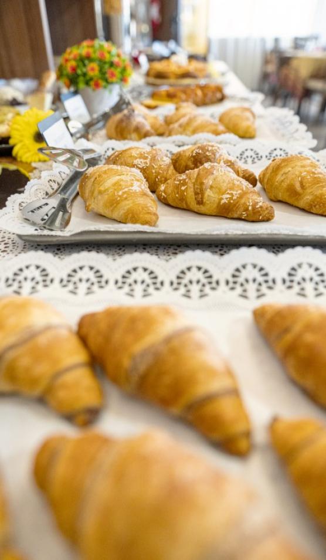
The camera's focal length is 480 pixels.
(1) The surface at (126, 321) from the pastry tongs near (66, 191), distance?
[a] 0.63 m
[b] 0.07 m
[c] 0.30 m
[d] 0.14 m
Solution: [c]
(2) The yellow flower near (27, 135) from the small white label card near (55, 131), distance?
[a] 0.15 m
[b] 0.31 m
Solution: [a]
(3) The surface at (135, 403) from the surface at (208, 236), distance?
[a] 0.36 m
[b] 0.56 m
[c] 0.23 m
[d] 0.87 m
Solution: [c]
(4) How far away from the viewer does the pastry tongs near (66, 191) sit?
[a] 0.12 m
[b] 0.36 m
[c] 0.21 m
[d] 0.64 m
Solution: [d]
(5) From where this photo was taken, how far away is the surface at (135, 403)?
[a] 0.39 m
[b] 0.22 m
[c] 0.68 m
Solution: [a]
(6) Pick the farther one: the yellow flower near (27, 135) or the small white label card near (55, 131).
[a] the yellow flower
[b] the small white label card
Solution: [a]
(7) is the surface at (208, 236) closer than 0.82 m to the camera
[a] Yes
[b] No
Solution: [a]
